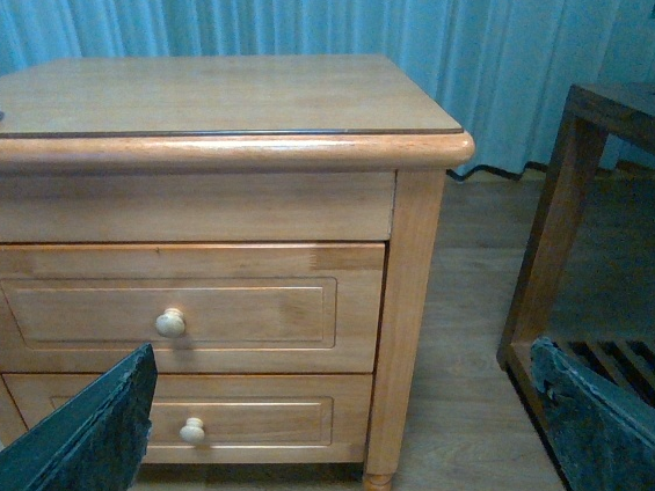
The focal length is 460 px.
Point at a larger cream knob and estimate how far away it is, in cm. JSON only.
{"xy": [170, 322], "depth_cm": 39.8}
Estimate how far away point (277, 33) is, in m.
1.286
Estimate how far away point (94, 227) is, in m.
0.367
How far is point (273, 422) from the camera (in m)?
0.495
